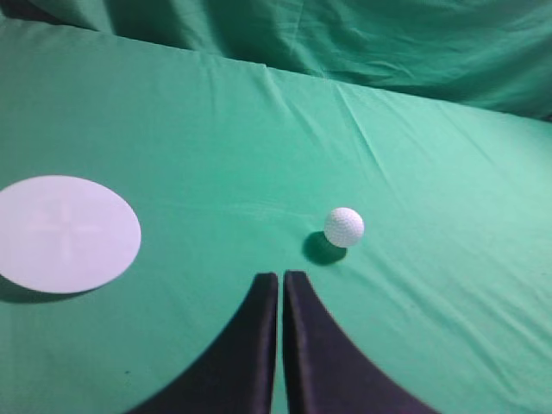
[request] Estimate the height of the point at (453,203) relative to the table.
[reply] approx. 0 mm
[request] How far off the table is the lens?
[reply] approx. 289 mm
